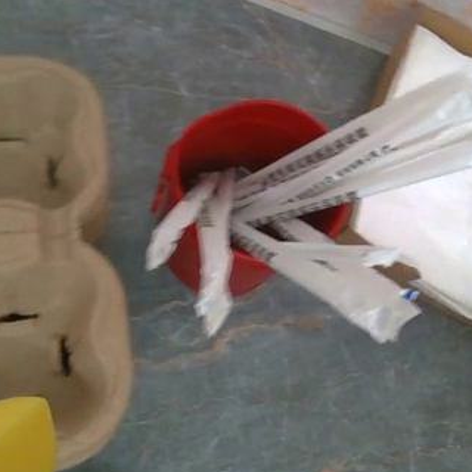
the red cup at (x=232, y=143) left/right from fingers (meters)	left by 0.029
end effector to the red cup at (x=232, y=143) axial (meters)	0.281
